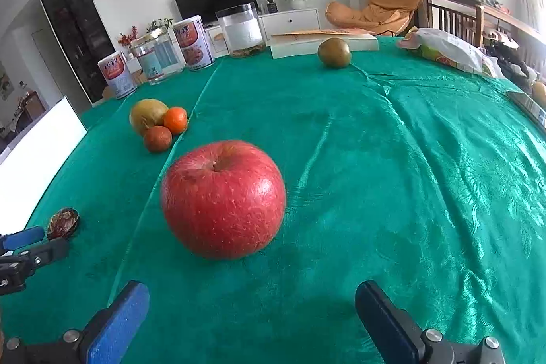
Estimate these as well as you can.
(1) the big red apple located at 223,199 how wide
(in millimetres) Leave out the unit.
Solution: 63
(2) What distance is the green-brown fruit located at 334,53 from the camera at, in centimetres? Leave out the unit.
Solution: 27.8
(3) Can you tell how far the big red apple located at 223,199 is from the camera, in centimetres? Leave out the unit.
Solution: 10.9
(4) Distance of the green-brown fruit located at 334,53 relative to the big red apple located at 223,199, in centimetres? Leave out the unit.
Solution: 30.4
